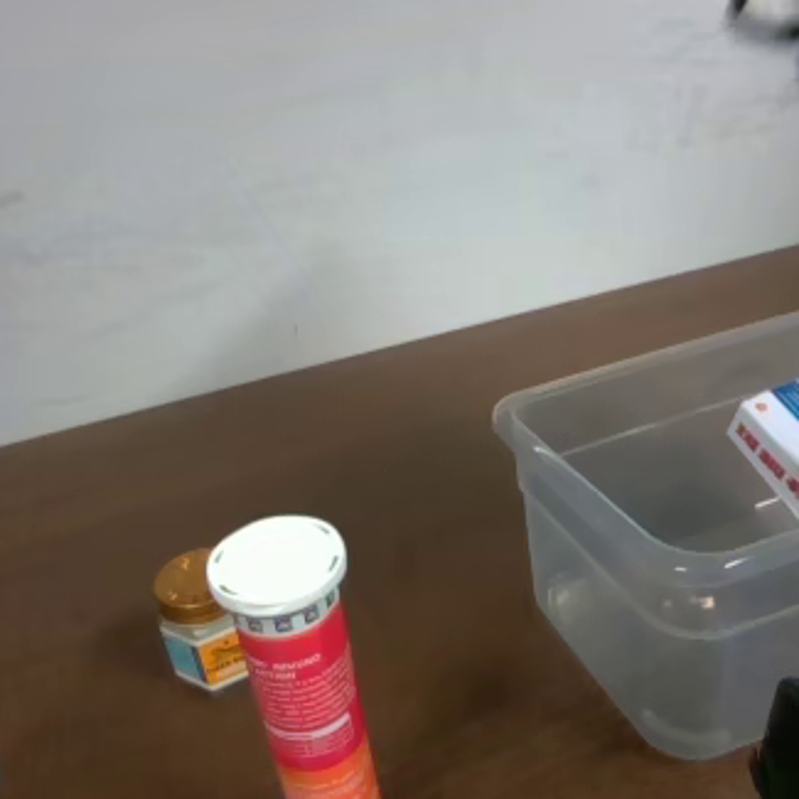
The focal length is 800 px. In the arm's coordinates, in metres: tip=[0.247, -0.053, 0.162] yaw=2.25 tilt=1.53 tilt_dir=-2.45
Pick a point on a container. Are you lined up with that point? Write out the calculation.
Container: at (701, 601)
Spot straight below the gripper: below the image
Offset right in the image ≈ 0.086 m
Offset up in the image ≈ 0.123 m
Image right, in the arm's axes = (cos(yaw), sin(yaw)) = (cos(2.25), sin(2.25)) = (-0.628, 0.778)
Image up, in the arm's axes = (-sin(yaw), cos(yaw)) = (-0.778, -0.628)
Move = offset right · image right + offset up · image up = 0.086 · (-0.628, 0.778) + 0.123 · (-0.778, -0.628) = (-0.150, -0.010) m
New position = tip + move = (0.247, -0.053) + (-0.150, -0.010) = (0.097, -0.063) m
Length of the move = √((-0.150)² + (-0.010)²) = 0.150 m
Lined up (within 0.02 m)? 0.150 ≥ 0.02, so no
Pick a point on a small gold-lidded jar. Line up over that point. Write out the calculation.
Small gold-lidded jar: at (192, 618)
Spot straight below the gripper: below the image
Offset right in the image ≈ -0.097 m
Offset up in the image ≈ 0.187 m
Image right, in the arm's axes = (cos(yaw), sin(yaw)) = (cos(2.25), sin(2.25)) = (-0.628, 0.778)
Image up, in the arm's axes = (-sin(yaw), cos(yaw)) = (-0.778, -0.628)
Move = offset right · image right + offset up · image up = -0.097 · (-0.628, 0.778) + 0.187 · (-0.778, -0.628) = (-0.085, -0.193) m
New position = tip + move = (0.247, -0.053) + (-0.085, -0.193) = (0.162, -0.246) m
Length of the move = √((-0.085)² + (-0.193)²) = 0.211 m
Lined up to begin with (within 0.02 m)? 0.211 ≥ 0.02, so no
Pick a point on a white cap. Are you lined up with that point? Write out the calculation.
White cap: at (274, 566)
Spot straight below the gripper: below the image
Offset right in the image ≈ -0.028 m
Offset up in the image ≈ 0.079 m
Image right, in the arm's axes = (cos(yaw), sin(yaw)) = (cos(2.25), sin(2.25)) = (-0.628, 0.778)
Image up, in the arm's axes = (-sin(yaw), cos(yaw)) = (-0.778, -0.628)
Move = offset right · image right + offset up · image up = -0.028 · (-0.628, 0.778) + 0.079 · (-0.778, -0.628) = (-0.044, -0.071) m
New position = tip + move = (0.247, -0.053) + (-0.044, -0.071) = (0.203, -0.124) m
Length of the move = √((-0.044)² + (-0.071)²) = 0.084 m
Lined up (within 0.02 m)? 0.084 ≥ 0.02, so no
